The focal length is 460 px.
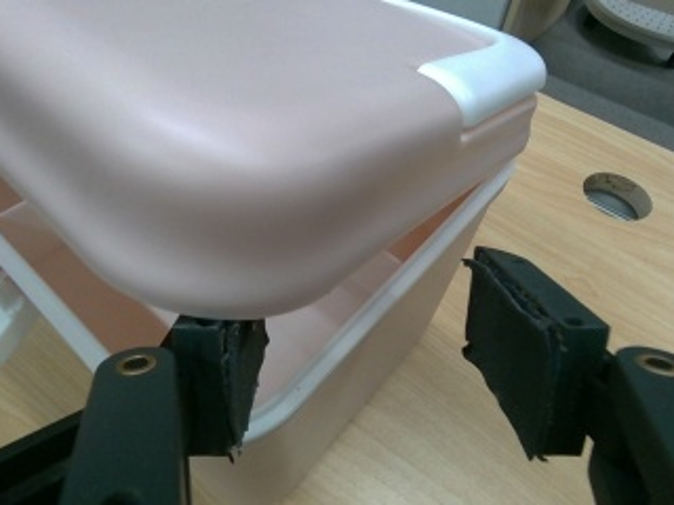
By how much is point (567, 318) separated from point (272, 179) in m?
0.052

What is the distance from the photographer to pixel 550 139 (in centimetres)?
38.4

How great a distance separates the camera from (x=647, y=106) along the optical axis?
4.765 ft

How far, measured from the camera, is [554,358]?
0.073m

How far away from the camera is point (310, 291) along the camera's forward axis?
0.268 feet

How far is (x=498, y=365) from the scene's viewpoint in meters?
0.089

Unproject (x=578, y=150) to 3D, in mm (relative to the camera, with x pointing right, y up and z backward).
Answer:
(198, 84, -377)

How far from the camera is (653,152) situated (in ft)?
1.252

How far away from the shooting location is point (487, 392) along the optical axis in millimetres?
246

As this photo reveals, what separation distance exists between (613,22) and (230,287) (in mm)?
2025

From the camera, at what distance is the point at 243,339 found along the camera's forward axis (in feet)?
0.263

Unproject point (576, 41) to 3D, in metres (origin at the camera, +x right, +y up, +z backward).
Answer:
(0.880, 0.781, -1.690)

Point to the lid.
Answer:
[201,127]

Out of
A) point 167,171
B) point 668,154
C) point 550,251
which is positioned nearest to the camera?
point 167,171

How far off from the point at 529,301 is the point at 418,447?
0.170 meters

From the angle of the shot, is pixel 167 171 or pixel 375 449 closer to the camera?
pixel 167 171

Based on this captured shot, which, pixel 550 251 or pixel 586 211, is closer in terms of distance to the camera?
pixel 550 251

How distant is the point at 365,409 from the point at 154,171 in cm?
19.6
